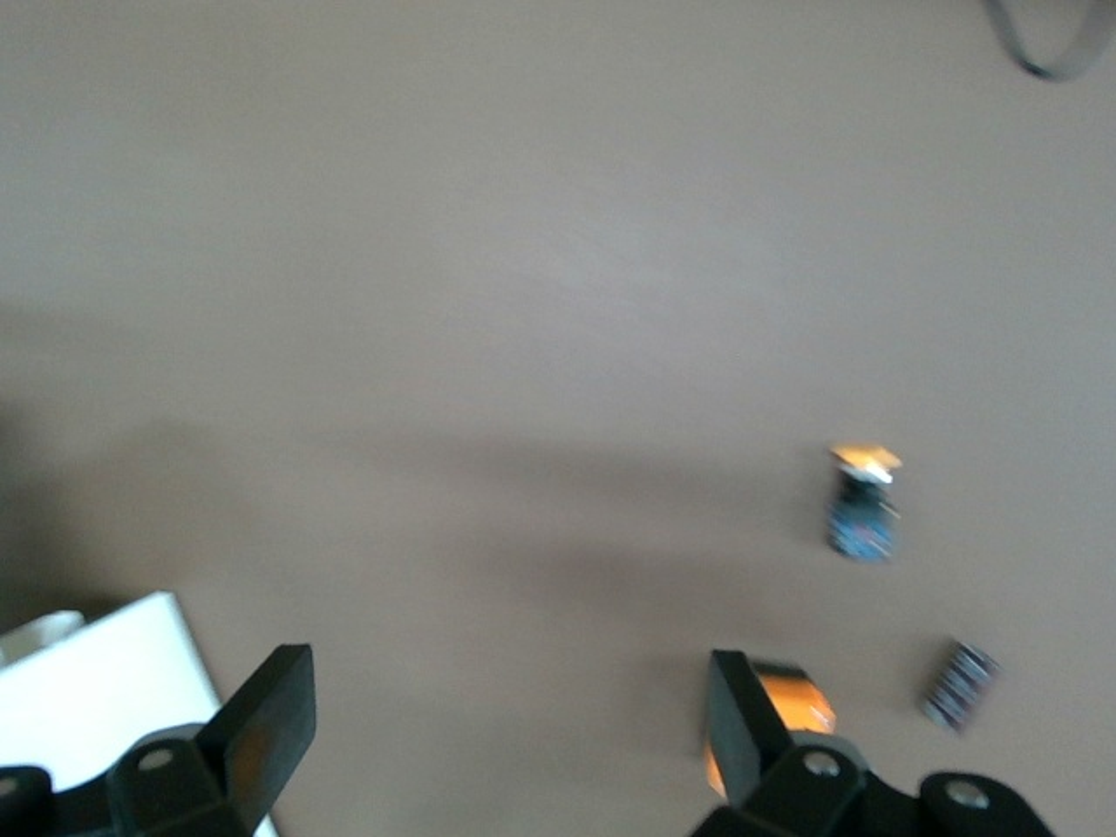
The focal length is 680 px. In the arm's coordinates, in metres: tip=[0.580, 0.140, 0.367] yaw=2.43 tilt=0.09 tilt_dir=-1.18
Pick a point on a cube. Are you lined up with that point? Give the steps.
Cube: pixel (801, 701)
Going straight down, the gripper lands at: (581, 460)
Offset right in the image ≈ 0.156 m
Offset up in the image ≈ -0.166 m
Image right, in the arm's axes = (cos(yaw), sin(yaw)) = (cos(2.43), sin(2.43)) = (-0.757, 0.653)
Image up, in the arm's axes = (-sin(yaw), cos(yaw)) = (-0.653, -0.757)
Move = offset right × image right + offset up × image up = 0.156 × (-0.757, 0.653) + (-0.166) × (-0.653, -0.757) = (-0.010, 0.228) m
Target = tip + move = (0.580, 0.140) + (-0.010, 0.228) = (0.570, 0.368) m
Length of the move = √((-0.010)² + 0.228²) = 0.228 m
Lined up (within 0.02 m)? 0.228 ≥ 0.02, so no
